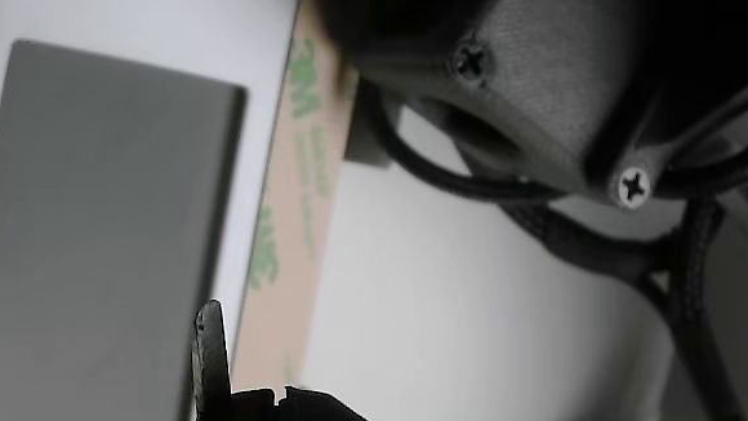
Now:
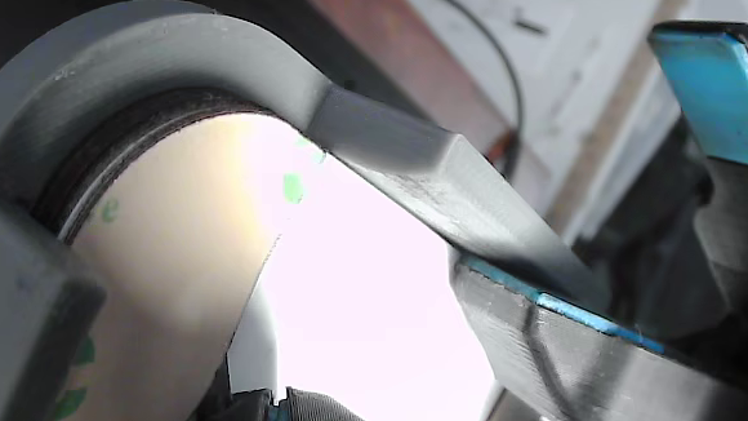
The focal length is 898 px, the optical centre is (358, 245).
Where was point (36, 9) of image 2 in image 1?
out of view
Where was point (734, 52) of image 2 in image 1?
out of view
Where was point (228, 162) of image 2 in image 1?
out of view
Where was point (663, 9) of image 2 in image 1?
out of view
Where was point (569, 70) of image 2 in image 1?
out of view
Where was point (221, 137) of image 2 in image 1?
out of view
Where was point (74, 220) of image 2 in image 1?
out of view
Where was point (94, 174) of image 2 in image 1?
out of view
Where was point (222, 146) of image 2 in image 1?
out of view
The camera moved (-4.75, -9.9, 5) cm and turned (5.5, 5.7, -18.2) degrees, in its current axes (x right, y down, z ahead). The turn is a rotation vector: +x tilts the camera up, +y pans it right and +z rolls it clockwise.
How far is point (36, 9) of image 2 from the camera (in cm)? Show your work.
Match in image 1: out of view, so can't triangulate
Depth ~ 10.6 cm
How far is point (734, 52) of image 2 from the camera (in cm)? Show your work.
Match in image 1: out of view, so can't triangulate
Depth ~ 13.9 cm
